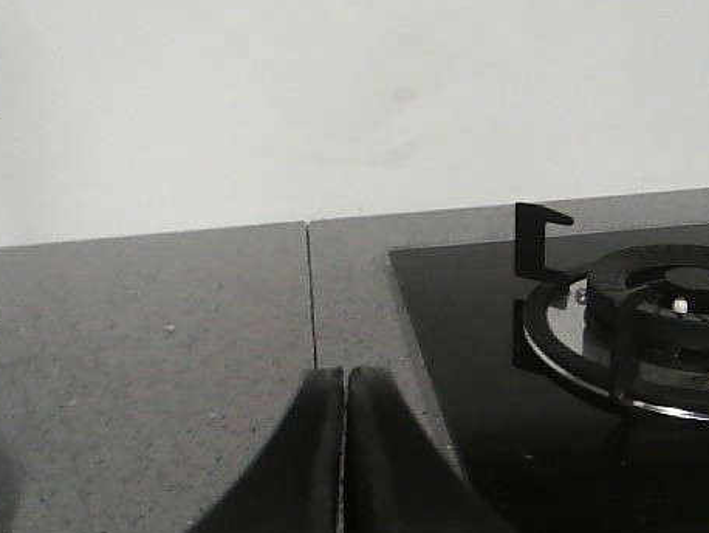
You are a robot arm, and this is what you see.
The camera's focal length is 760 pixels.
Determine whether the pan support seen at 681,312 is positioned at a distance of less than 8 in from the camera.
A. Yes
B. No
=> B.
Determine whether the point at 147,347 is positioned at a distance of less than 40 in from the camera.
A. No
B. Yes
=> B.
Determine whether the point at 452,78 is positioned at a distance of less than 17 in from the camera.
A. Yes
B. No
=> B.
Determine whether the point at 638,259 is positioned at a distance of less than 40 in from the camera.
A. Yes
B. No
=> A.
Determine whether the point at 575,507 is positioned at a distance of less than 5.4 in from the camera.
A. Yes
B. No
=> B.
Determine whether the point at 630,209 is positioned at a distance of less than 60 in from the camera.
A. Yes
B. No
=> A.
